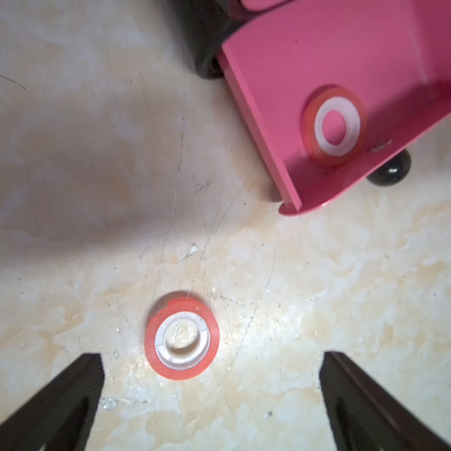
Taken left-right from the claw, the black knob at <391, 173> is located 13.2 cm to the right.
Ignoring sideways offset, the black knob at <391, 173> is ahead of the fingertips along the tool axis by 11.5 cm.
